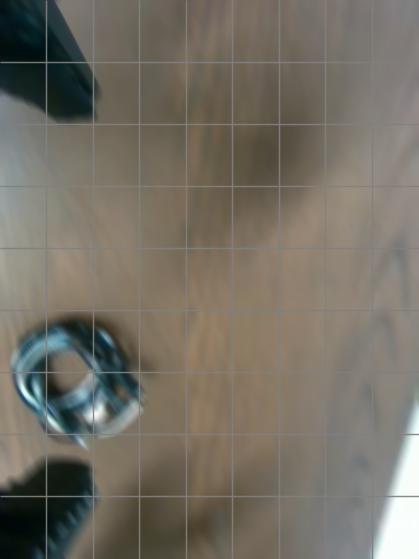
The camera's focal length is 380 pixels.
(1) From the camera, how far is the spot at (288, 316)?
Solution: It's 406 mm away.
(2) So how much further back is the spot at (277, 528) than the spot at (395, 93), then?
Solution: I'd say 196 mm.
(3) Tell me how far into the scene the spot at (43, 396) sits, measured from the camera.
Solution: It's 333 mm away.
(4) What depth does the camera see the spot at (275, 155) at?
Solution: 336 mm, roughly.
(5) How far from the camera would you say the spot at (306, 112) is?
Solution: 331 mm or so.
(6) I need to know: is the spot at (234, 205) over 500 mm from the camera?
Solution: nope
